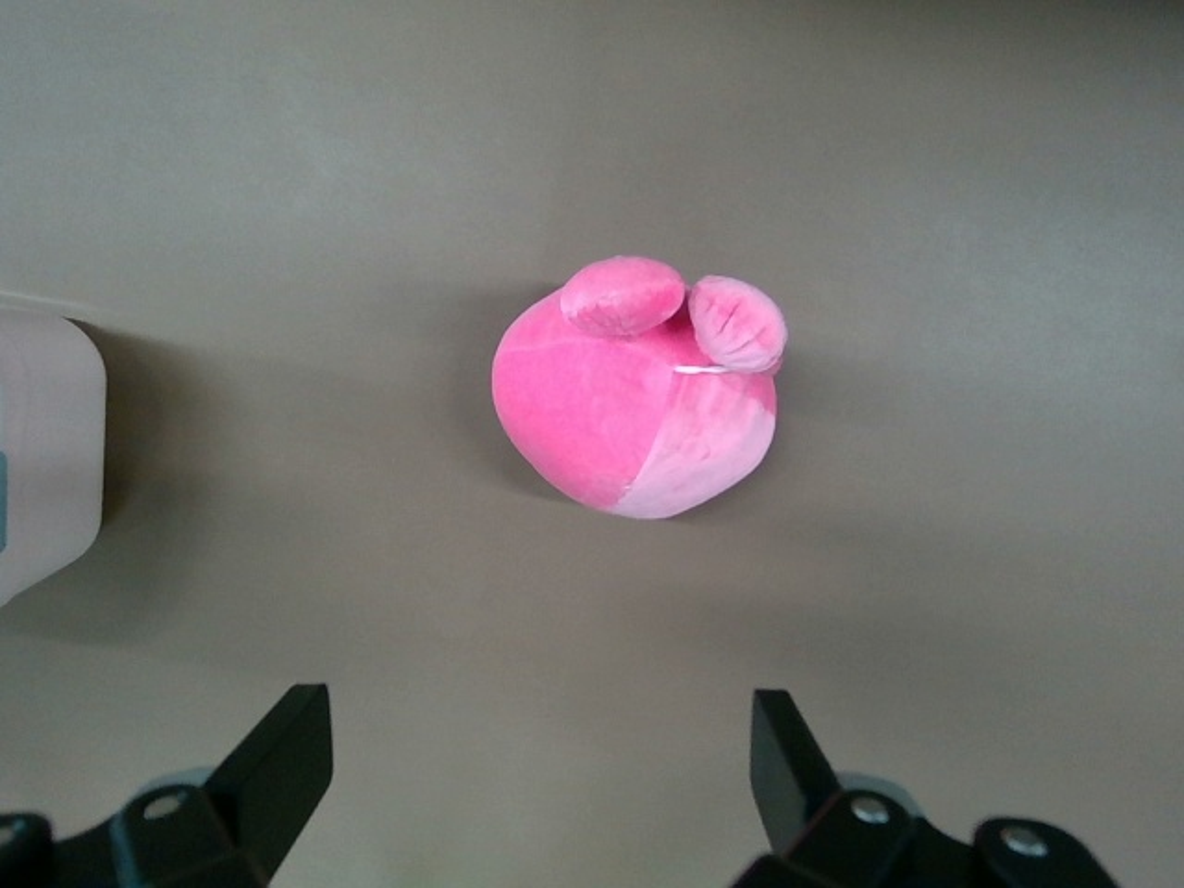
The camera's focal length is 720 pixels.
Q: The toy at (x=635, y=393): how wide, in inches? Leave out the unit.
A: 7.0
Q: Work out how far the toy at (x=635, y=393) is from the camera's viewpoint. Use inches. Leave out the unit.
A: 15.5
